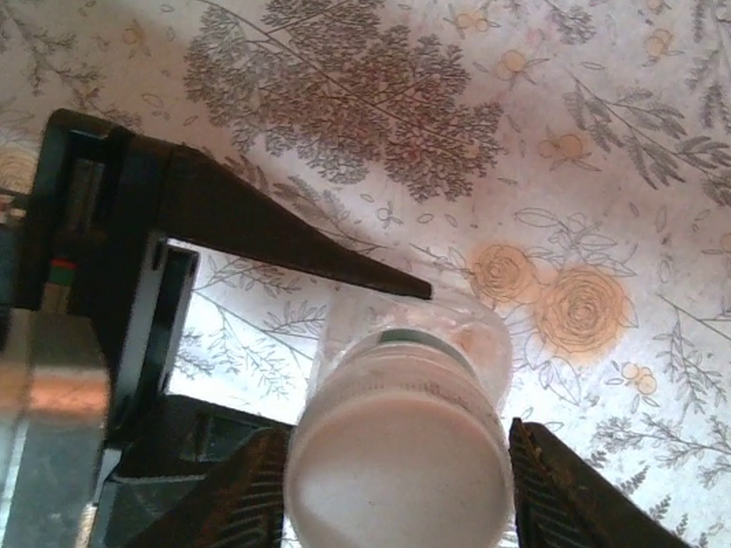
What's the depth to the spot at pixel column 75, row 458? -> 69 millimetres
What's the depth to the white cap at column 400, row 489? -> 87 millimetres
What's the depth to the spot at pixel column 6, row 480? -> 66 millimetres
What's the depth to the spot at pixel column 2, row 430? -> 65 millimetres
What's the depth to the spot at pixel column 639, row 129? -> 243 millimetres
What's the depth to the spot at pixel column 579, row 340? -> 248 millimetres
